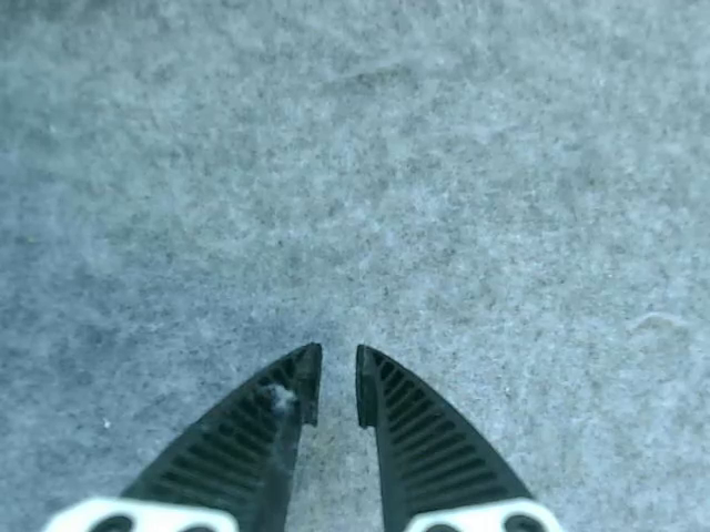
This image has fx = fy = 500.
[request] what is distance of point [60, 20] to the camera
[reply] It's roughly 15 centimetres from the lens.
